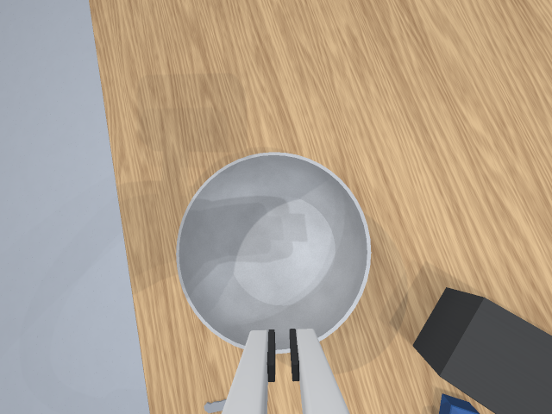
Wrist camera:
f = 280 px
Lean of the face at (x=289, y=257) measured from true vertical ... 90°
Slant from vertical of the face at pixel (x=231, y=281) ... 46°
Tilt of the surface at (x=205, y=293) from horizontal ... 76°
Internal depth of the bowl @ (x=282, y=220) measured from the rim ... 4.8 cm
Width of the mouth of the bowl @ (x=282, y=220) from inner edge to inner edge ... 13.0 cm
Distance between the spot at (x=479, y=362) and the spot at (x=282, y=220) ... 15.6 cm
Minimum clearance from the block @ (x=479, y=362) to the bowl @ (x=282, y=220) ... 5.5 cm
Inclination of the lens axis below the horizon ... 75°
